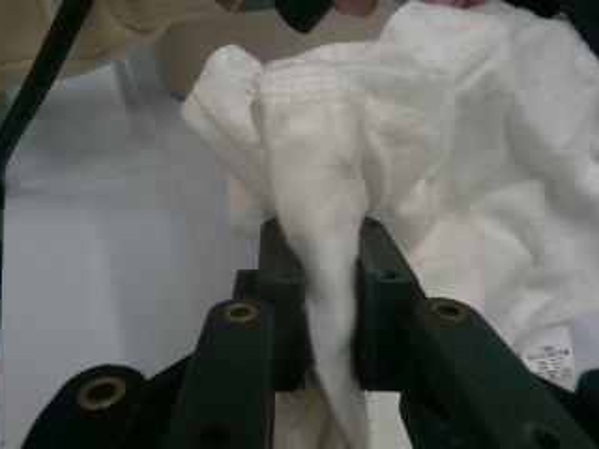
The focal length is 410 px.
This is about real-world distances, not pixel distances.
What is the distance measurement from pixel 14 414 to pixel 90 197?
13.2 cm

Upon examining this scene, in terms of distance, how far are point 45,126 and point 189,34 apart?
12.7 cm

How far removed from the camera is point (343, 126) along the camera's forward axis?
0.096 metres

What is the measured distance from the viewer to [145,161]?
0.283 meters

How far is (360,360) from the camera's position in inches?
3.27

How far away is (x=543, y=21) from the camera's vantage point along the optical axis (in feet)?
0.529

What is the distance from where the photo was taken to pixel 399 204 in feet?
0.433

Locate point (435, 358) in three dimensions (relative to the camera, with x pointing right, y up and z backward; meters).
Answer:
(0.021, -0.021, -0.064)

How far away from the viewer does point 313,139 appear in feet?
0.302

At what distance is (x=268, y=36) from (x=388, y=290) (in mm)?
278

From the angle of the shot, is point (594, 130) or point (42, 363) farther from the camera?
point (42, 363)

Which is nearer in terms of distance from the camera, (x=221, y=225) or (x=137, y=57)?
(x=221, y=225)

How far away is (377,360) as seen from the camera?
0.081m

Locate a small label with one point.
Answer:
(547, 358)

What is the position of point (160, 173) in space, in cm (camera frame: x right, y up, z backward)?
(-9.7, 3.6, -27.9)

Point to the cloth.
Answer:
(465, 159)

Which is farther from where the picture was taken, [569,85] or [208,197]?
[208,197]

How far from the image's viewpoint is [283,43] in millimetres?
315

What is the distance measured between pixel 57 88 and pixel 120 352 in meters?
0.237
